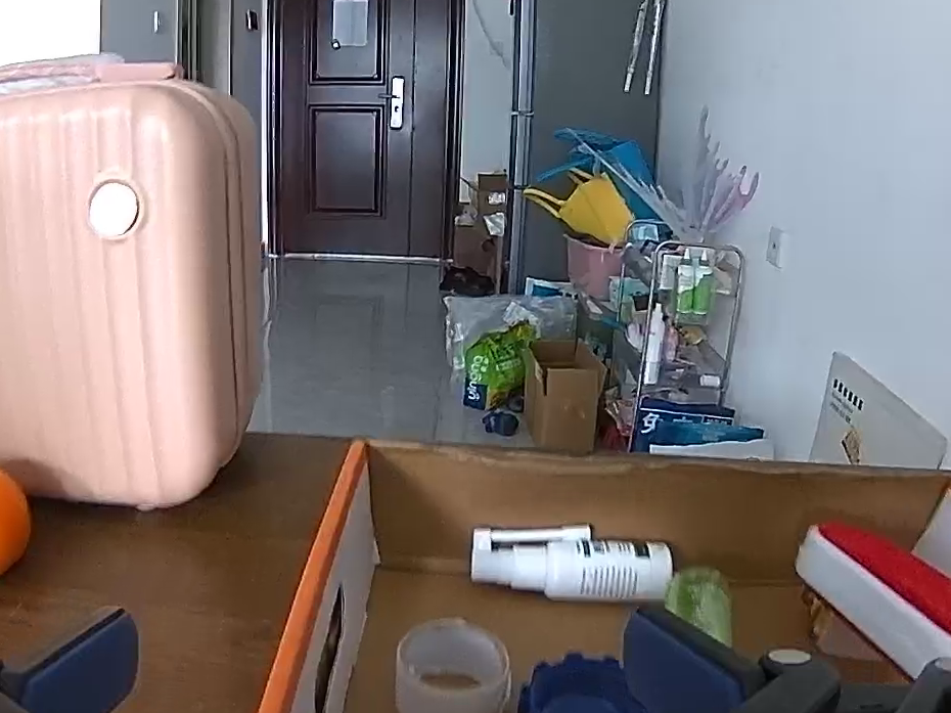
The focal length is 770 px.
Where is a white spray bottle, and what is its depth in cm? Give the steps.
Location: (577, 560)
Endpoints: (470, 557), (674, 568)
Apparent span = √((674 - 470)² + (568 - 557)²) = 204 px
Physical span ≈ 9.9 cm
Distance = focal length × physical span / apparent span = 770 × 9.9 / 204 = 37.4 cm
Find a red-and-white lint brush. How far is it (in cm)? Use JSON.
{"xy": [914, 614], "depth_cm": 22.1}
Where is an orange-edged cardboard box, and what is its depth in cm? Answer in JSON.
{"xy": [349, 501], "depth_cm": 31.1}
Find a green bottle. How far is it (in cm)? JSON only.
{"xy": [699, 598], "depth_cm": 31.0}
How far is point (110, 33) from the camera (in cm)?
234.2
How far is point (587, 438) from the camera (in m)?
2.187
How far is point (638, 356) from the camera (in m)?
1.984
